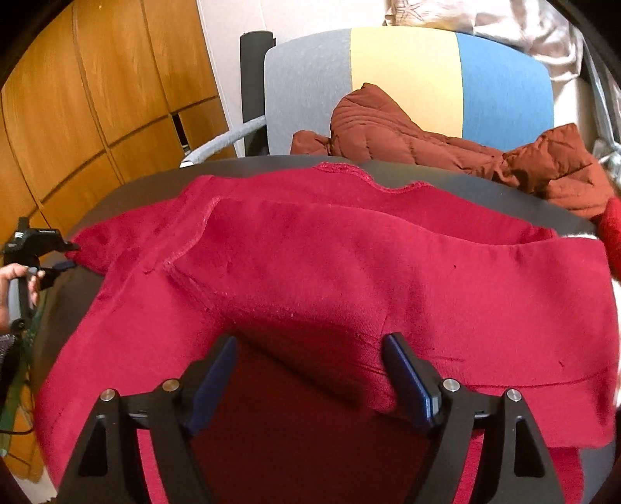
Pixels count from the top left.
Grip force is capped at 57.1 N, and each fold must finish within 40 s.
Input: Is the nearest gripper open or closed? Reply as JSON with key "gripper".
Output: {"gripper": "open"}
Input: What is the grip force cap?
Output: The grip force is capped at 57.1 N.
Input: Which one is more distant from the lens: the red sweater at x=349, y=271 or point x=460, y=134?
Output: point x=460, y=134
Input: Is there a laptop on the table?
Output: No, there isn't.
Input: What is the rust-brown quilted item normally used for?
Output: It is normally worn to keep warm.
